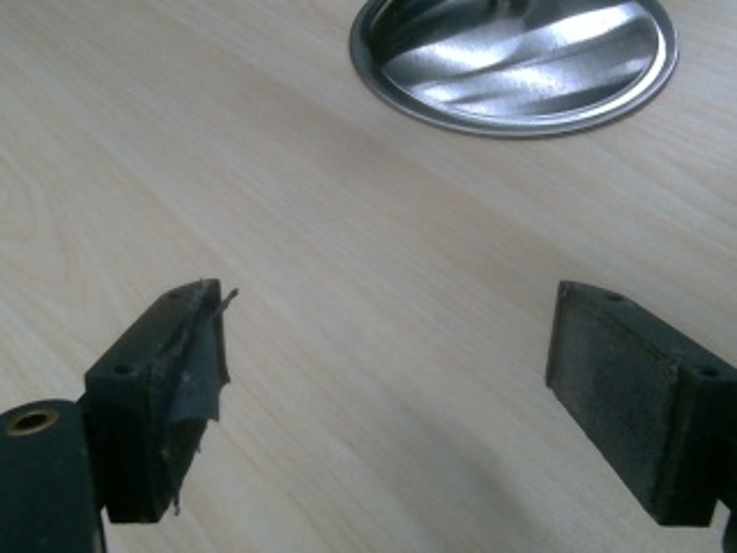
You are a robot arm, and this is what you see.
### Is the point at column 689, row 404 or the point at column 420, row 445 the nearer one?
The point at column 689, row 404

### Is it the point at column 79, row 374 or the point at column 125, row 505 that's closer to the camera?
The point at column 125, row 505

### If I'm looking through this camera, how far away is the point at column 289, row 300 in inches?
Approx. 6.7 inches

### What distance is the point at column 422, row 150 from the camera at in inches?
Approx. 8.0 inches

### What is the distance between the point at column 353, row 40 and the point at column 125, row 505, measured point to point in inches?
Approx. 8.9 inches

